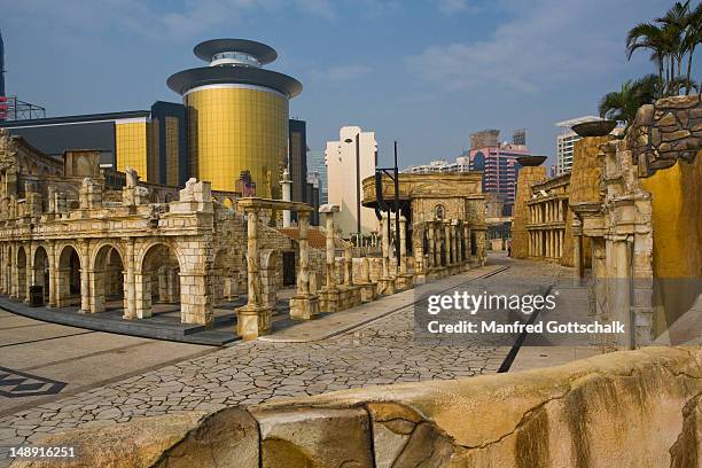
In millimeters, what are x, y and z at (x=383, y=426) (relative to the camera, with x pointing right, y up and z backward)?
(175, -1028, -2480)

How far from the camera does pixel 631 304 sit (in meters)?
7.79

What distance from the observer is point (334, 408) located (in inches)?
99.3

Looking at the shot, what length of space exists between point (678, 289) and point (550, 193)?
3616 centimetres

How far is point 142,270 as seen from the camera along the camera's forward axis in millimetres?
18031

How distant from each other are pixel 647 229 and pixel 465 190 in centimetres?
4020

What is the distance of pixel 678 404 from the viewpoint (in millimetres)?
3303

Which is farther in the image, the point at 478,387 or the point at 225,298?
the point at 225,298

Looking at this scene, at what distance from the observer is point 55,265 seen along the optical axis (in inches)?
857

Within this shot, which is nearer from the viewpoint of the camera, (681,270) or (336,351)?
(681,270)

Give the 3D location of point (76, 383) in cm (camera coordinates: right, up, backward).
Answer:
(-637, -347, -1075)

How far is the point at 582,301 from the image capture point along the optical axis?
1914cm

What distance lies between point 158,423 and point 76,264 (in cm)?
2987

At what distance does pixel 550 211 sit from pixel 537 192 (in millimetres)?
3981

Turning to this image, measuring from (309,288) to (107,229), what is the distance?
8.63 m

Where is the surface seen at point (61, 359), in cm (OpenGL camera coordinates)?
(-820, -356, -1313)

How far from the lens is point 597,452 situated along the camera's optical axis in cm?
281

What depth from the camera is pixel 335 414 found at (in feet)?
8.11

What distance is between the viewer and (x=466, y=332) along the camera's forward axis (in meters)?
15.4

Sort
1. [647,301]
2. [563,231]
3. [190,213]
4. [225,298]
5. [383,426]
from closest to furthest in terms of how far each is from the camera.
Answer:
[383,426], [647,301], [190,213], [225,298], [563,231]

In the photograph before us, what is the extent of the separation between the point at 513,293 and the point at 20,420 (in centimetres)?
2007

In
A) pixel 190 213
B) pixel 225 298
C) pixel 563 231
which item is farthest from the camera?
pixel 563 231
